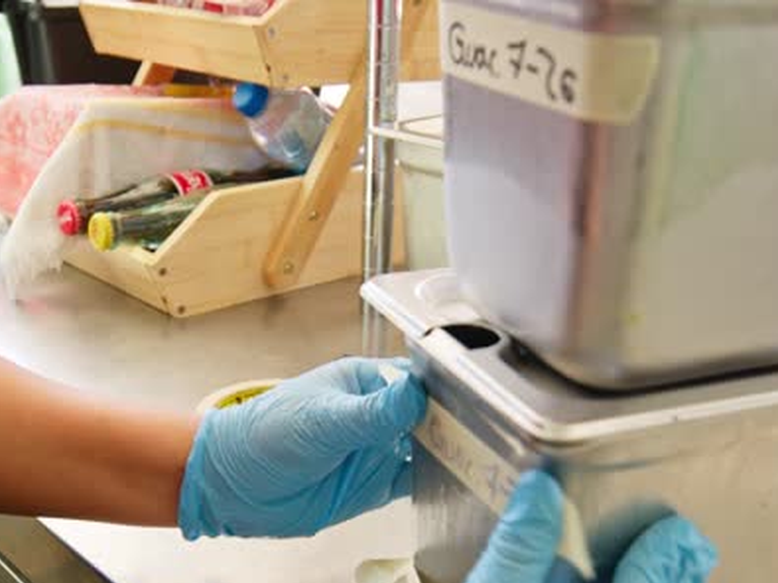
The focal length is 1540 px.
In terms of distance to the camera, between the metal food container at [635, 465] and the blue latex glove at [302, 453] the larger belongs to the blue latex glove.
